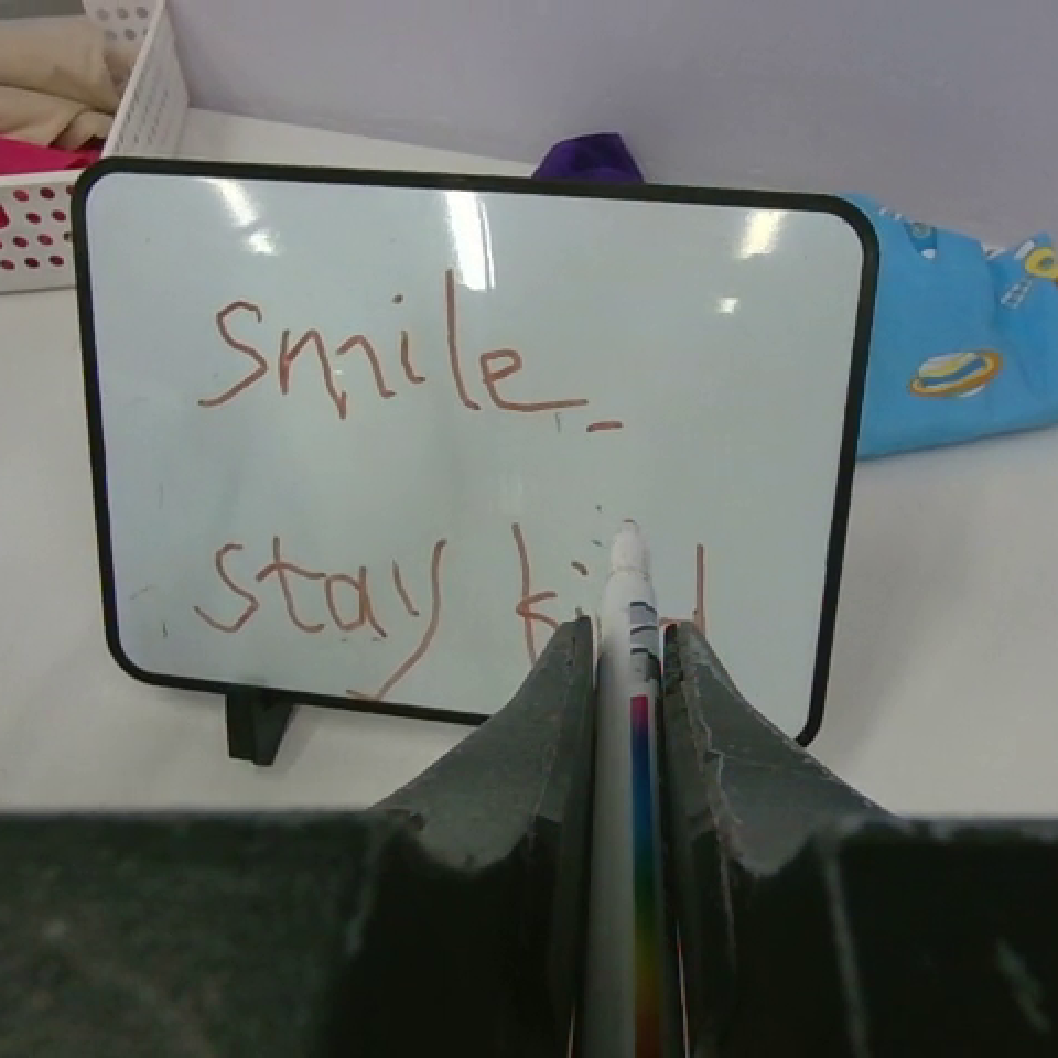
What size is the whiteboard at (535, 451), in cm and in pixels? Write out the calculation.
Actual size ~ 29.2 cm
Edges: (90, 428), (849, 468)
Size in the image = sqrt((849 - 90)**2 + (468 - 428)**2) = 760 px
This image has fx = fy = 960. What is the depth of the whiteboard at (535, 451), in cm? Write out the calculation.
Distance from the camera = focal length * actual size / size in the image = 960 * 29.2 / 760 = 36.9 cm
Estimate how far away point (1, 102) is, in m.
0.60
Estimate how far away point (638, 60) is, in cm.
66.4
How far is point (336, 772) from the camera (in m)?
0.40
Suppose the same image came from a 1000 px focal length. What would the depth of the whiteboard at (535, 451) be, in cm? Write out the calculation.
Distance from the camera = focal length * actual size / size in the image = 1000 * 29.2 / 760 = 38.4 cm
